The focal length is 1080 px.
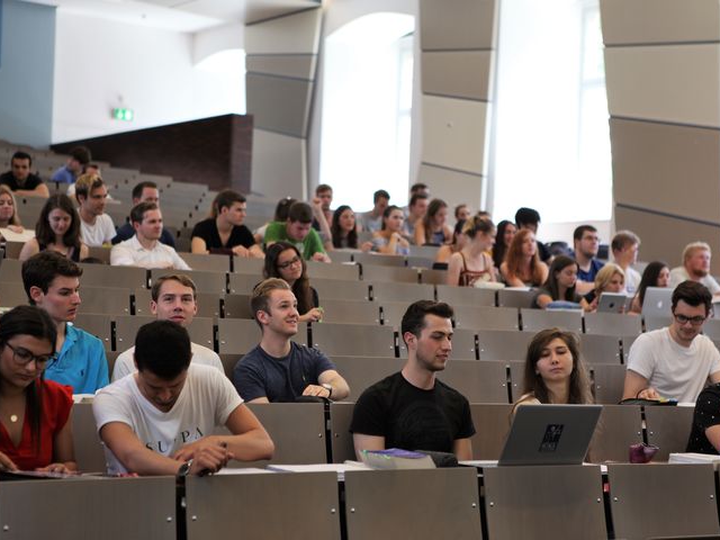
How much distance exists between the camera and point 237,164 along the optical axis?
13.5 m

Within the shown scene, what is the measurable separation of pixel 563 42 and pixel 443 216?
3631 mm

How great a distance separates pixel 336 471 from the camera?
2.71m

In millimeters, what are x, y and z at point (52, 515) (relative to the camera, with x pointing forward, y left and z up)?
(2317, 659, -526)

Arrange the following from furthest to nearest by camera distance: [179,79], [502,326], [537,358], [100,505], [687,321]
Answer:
1. [179,79]
2. [502,326]
3. [687,321]
4. [537,358]
5. [100,505]

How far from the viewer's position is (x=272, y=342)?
3976 millimetres

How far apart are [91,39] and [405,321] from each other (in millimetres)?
13327

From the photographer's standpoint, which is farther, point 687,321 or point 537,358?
point 687,321

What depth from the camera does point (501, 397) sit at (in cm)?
462

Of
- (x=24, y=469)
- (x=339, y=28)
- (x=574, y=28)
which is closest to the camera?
(x=24, y=469)

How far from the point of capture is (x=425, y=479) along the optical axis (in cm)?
281

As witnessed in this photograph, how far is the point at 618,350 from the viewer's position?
5547 mm

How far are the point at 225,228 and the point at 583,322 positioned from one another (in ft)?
7.33

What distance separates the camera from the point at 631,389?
4.72 m

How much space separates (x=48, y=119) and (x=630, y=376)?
12124 millimetres

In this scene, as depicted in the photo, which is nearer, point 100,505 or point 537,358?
point 100,505

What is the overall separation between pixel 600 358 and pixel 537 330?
21.4 inches

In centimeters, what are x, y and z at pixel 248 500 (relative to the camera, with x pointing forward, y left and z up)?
(255, 26, -54)

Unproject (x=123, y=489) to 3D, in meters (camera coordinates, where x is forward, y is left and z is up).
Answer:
(2.39, 0.52, -0.49)

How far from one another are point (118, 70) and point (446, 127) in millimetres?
6333

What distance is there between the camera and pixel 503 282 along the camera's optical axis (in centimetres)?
712

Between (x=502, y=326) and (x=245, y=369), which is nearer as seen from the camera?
(x=245, y=369)

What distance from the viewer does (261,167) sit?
14.7 m
